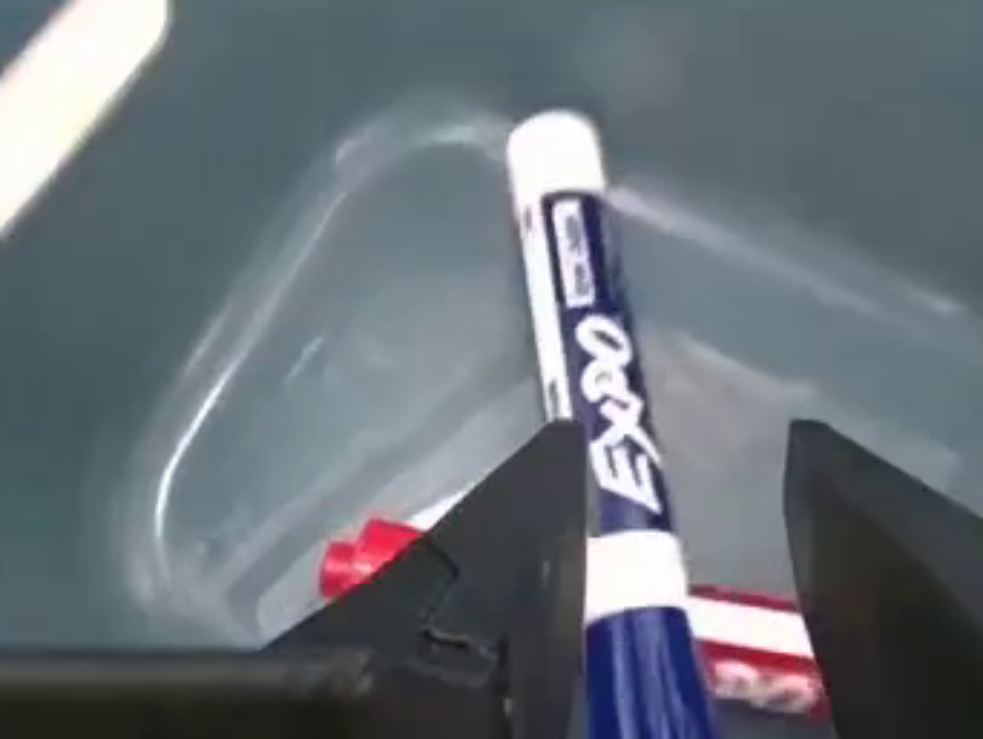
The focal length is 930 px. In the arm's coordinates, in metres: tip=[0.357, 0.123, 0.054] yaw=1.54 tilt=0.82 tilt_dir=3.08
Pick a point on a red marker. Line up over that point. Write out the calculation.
Red marker: at (751, 628)
Where the gripper would land: (675, 517)
Offset right in the picture: about 0.013 m
Offset up in the picture: about -0.013 m
Picture right, in the arm's axes = (cos(yaw), sin(yaw)) = (cos(1.54), sin(1.54)) = (0.031, 1.000)
Picture up, in the arm's axes = (-sin(yaw), cos(yaw)) = (-1.000, 0.031)
Move = offset right * picture right + offset up * picture up = 0.013 * (0.031, 1.000) + (-0.013) * (-1.000, 0.031) = (0.013, 0.013) m
New position = tip + move = (0.357, 0.123) + (0.013, 0.013) = (0.370, 0.136) m
Distance to move = sqrt(0.013^2 + 0.013^2) = 0.018 m
Lined up before moving (within 0.02 m)? 0.018 < 0.02, so yes
